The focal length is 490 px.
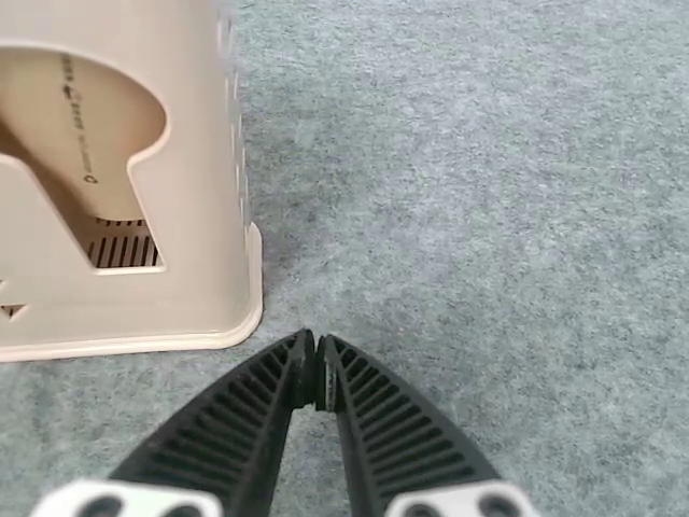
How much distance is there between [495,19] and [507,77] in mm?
58

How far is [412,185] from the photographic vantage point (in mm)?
242

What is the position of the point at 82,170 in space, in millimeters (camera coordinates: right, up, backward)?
(-65, 21, -124)

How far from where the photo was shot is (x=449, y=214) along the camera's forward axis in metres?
0.233

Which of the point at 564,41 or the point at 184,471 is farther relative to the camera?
the point at 564,41

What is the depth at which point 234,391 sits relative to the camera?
10.5 cm

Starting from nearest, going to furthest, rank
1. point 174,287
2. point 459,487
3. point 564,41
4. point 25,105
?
point 459,487
point 25,105
point 174,287
point 564,41

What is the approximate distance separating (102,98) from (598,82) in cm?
27.9

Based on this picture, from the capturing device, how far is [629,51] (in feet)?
0.998

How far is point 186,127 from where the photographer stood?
115 millimetres

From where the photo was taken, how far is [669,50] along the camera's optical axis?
1.005ft

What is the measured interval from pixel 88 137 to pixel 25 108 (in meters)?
0.014

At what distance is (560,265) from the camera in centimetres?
21.8

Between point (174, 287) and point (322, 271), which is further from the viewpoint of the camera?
point (322, 271)

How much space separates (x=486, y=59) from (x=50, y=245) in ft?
0.851

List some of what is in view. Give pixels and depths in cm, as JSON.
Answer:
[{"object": "rounded cut-out", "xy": [118, 124], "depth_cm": 11.3}]

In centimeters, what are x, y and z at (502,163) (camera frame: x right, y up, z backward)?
(8.3, 4.7, -25.1)

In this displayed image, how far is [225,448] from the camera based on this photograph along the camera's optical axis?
8.8 centimetres
